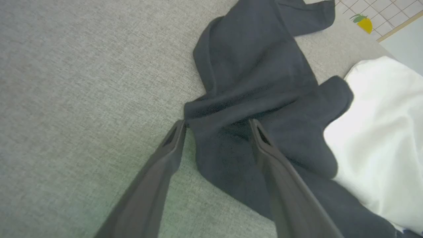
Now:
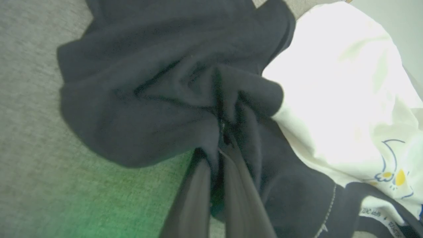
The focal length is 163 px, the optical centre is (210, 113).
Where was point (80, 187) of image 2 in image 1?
[189, 206]
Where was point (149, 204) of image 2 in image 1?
[233, 225]
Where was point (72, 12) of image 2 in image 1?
[187, 78]
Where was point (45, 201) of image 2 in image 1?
[167, 214]
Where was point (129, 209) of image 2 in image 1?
[219, 227]
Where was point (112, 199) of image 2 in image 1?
[208, 218]
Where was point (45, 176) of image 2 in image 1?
[168, 195]
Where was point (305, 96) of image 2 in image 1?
[351, 145]
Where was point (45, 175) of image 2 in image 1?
[168, 195]
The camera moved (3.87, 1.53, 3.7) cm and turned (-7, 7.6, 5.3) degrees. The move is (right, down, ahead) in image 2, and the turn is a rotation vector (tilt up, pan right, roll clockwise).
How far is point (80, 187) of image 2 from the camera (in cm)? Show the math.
Same point in image 1: (189, 206)
Lens distortion: too large to triangulate
Depth ≈ 7.5 cm
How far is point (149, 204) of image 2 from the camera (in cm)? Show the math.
Same point in image 1: (233, 225)
Lens distortion: small
Corrected for the turn = (233, 225) rotated by (7, -7.6, -5.3) degrees = (219, 195)
Disparity in x = 219 - 149 = 70 px
Pixels from centre = 219 - 210 = 9 px
Depth = (focal length * move right - pixels from centre * move ahead) / disparity = (163 * 3.87 - 9 * 3.7) / 70 = (630.81 - 33.3) / 70 = 597.51 / 70 = 8.5 cm
